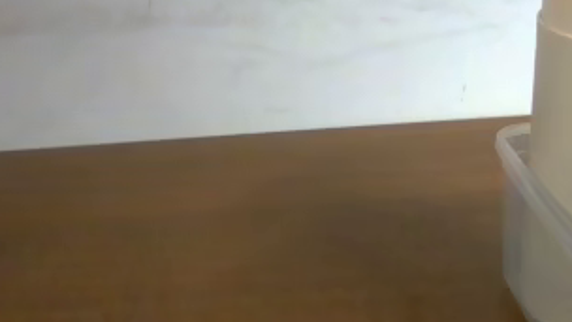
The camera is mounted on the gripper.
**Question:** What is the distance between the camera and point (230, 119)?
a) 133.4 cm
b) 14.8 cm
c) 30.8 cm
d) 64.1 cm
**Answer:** d

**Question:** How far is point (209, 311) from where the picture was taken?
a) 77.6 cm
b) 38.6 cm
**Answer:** b

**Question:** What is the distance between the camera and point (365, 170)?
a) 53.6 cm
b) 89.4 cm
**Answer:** a

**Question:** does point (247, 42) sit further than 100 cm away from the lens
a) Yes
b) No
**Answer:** b

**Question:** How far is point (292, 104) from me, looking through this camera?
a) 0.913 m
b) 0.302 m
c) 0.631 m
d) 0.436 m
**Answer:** c

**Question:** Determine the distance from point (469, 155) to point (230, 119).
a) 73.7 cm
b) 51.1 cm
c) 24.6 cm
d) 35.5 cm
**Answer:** c

